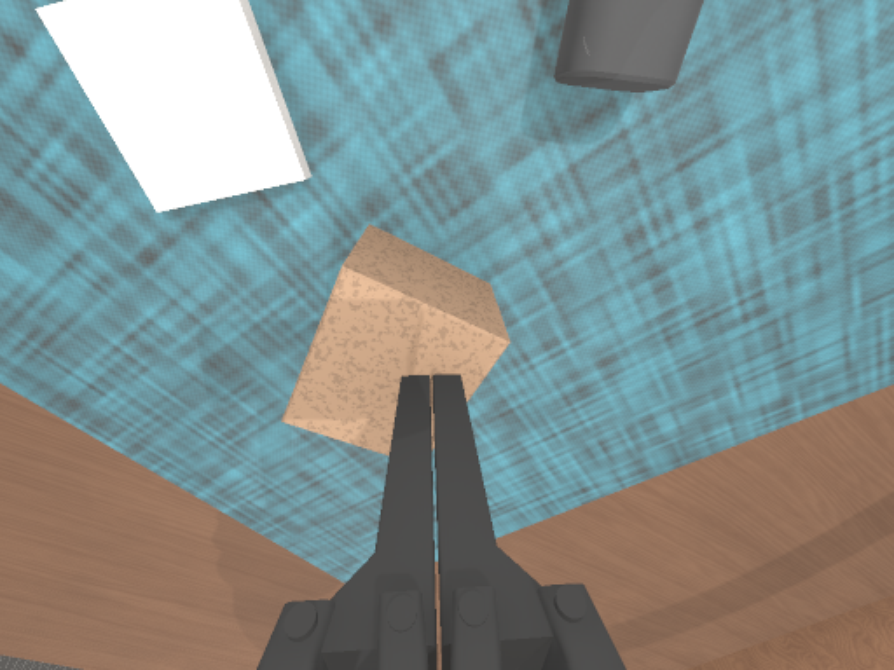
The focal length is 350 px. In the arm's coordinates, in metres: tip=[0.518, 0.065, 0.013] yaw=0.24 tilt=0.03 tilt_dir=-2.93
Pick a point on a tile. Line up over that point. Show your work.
Tile: pixel (182, 95)
Spot straight below the gripper: (432, 394)
Error right in the picture ≈ -0.074 m
Error up in the picture ≈ 0.085 m
Picture right, in the arm's axes = (cos(yaw), sin(yaw)) = (cos(0.24), sin(0.24)) = (0.971, 0.238)
Picture up, in the arm's axes = (-sin(yaw), cos(yaw)) = (-0.238, 0.971)
Move = error right * picture right + error up * picture up = -0.074 * (0.971, 0.238) + 0.085 * (-0.238, 0.971) = (-0.092, 0.065) m
Goal = tip + move = (0.518, 0.065) + (-0.092, 0.065) = (0.426, 0.130) m
Length of the move = sqrt((-0.092)^2 + 0.065^2) = 0.113 m
Already lined up (within 0.02 m)? 0.113 >= 0.02, so no
